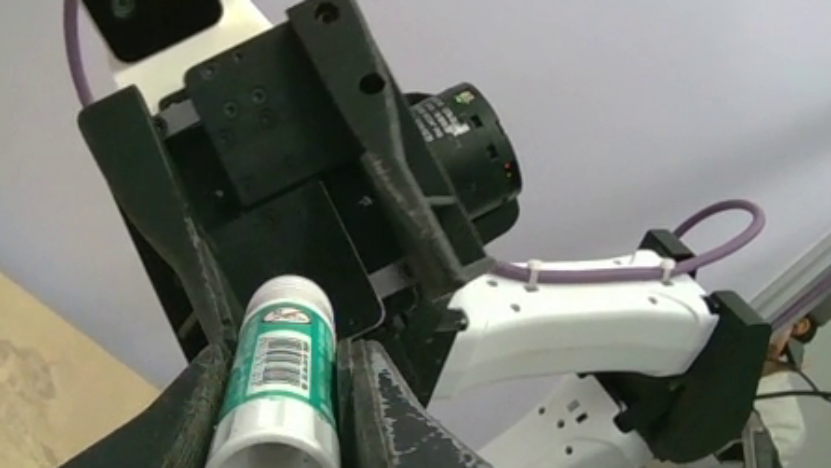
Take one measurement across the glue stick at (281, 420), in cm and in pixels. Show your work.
True span ≈ 1.6 cm
Opposite edges: (220, 420), (334, 420)
Span in the image = 334 - 220 = 114 px
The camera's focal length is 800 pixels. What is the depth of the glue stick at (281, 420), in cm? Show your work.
Depth = focal length · true span / span in the image = 800 · 1.6 / 114 = 11.2 cm
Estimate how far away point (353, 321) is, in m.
0.25
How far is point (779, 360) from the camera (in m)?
0.84
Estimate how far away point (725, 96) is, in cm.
75.0
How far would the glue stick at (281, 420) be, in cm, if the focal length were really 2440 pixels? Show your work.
Depth = focal length · true span / span in the image = 2440 · 1.6 / 114 = 34.2 cm
